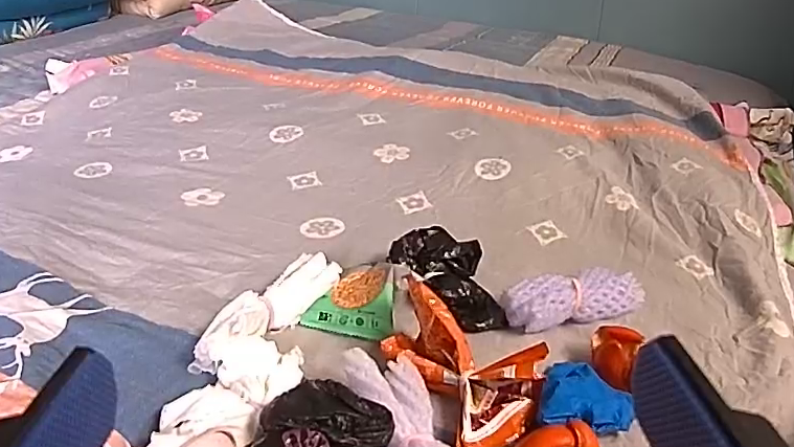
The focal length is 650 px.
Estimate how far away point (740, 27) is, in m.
1.562
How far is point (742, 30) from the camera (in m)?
1.561
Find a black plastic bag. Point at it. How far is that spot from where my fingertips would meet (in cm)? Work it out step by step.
Where the fingertips would meet: at (373, 338), depth: about 13.1 cm
Black plastic bag: at (445, 263), depth: about 54.8 cm
Forward = object depth - fingertip depth = 54.8 - 13.1 = 41.7 cm
Right of the fingertips: about 6.1 cm
Down from the fingertips: about 4.5 cm
Straight-line distance = sqrt(forward^2 + right^2 + down^2) = sqrt(41.7^2 + 6.1^2 + 4.5^2) = 42.4 cm
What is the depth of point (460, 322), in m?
0.495
